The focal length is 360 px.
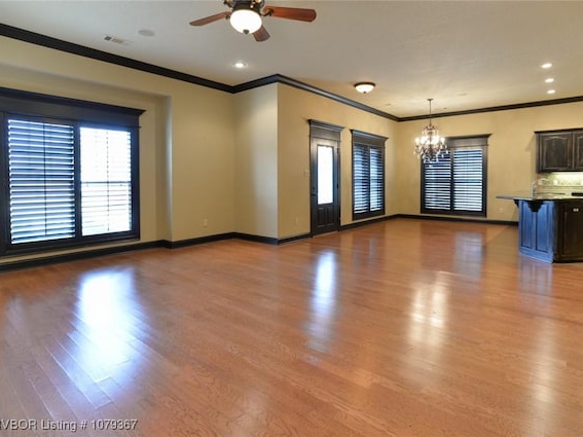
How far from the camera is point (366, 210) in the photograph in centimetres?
974

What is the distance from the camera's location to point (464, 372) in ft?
7.61

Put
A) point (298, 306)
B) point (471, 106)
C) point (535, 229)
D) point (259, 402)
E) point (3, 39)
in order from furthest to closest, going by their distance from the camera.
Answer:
point (471, 106), point (535, 229), point (3, 39), point (298, 306), point (259, 402)

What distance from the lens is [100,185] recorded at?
19.5 feet

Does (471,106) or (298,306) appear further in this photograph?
(471,106)

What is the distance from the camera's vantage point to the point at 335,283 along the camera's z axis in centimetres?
440

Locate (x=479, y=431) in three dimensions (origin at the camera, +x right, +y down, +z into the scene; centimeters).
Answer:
(94, 106, 177)

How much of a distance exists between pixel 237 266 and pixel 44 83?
147 inches

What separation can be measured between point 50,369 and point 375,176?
8854mm

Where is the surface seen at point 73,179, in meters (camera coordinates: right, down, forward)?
(-3.27, -0.59, 5.62)

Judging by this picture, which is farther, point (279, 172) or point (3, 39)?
point (279, 172)

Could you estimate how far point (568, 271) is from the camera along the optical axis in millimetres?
4739

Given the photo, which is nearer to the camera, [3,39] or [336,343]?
[336,343]

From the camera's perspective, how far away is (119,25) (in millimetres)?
4609

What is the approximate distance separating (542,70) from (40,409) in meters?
8.01

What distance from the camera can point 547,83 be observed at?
7085 millimetres

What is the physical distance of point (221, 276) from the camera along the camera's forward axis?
4.82 meters

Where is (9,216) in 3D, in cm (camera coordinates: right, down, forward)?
(-376, -3, 504)

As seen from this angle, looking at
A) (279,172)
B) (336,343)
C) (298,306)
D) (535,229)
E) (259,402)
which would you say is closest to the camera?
(259,402)

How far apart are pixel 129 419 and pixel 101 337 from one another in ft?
4.02

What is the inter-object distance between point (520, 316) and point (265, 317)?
2.32 metres

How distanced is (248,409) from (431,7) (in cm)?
434

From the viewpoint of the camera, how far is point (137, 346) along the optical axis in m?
2.82
